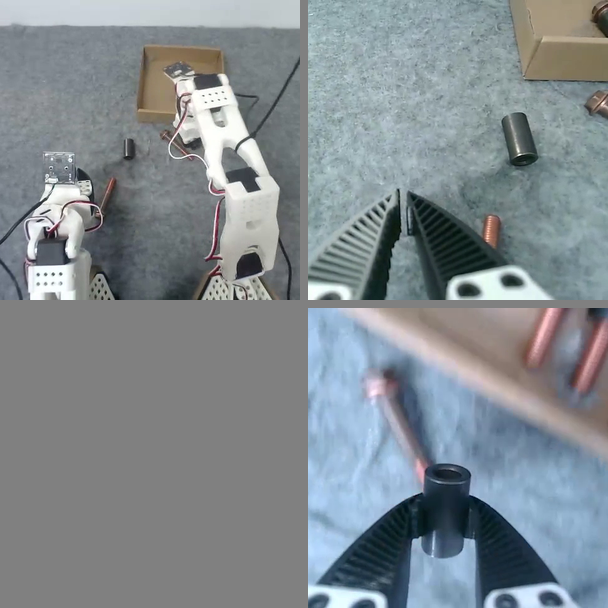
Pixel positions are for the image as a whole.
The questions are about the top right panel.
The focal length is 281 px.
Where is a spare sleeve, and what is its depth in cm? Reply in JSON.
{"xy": [518, 139], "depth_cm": 17.4}
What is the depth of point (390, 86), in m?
0.197
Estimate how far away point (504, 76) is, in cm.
20.1
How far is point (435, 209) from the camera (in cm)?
11.0
